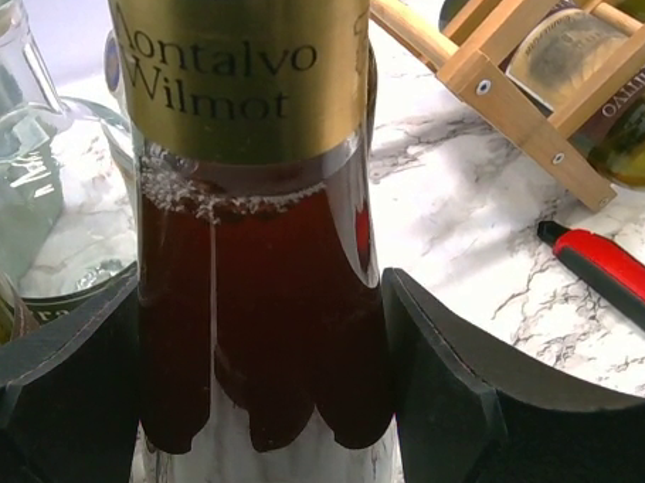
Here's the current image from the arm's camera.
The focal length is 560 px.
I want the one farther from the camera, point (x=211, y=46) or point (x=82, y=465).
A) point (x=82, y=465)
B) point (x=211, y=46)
A) point (x=82, y=465)
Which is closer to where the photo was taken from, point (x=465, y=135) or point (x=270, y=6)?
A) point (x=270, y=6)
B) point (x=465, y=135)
A) point (x=270, y=6)
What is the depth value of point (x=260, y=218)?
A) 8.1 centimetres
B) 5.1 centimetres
A) 8.1 centimetres
